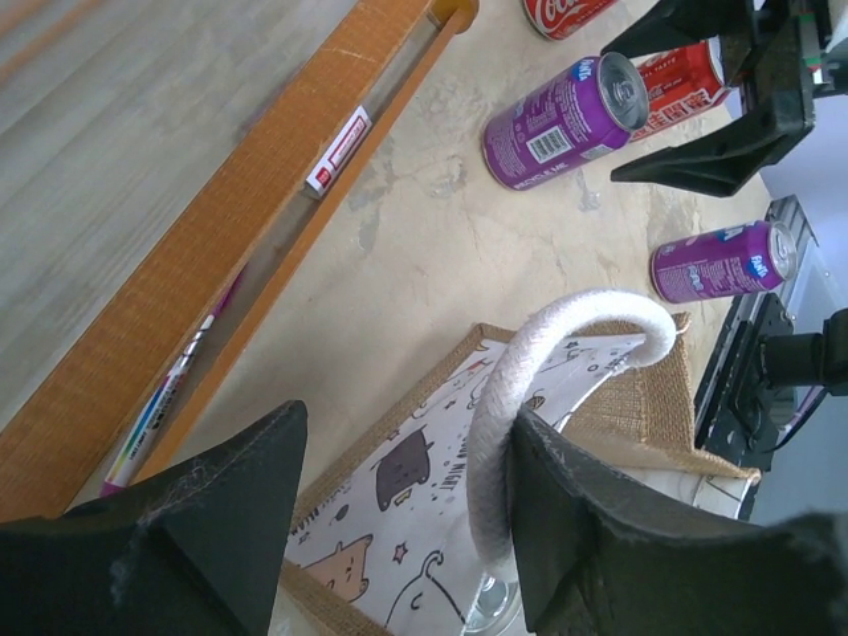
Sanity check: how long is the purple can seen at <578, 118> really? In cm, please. 12.3 centimetres
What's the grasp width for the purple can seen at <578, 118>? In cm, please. 6.0 centimetres
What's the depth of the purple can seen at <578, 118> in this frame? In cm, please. 33.9 centimetres
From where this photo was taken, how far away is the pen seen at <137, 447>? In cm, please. 24.7 centimetres
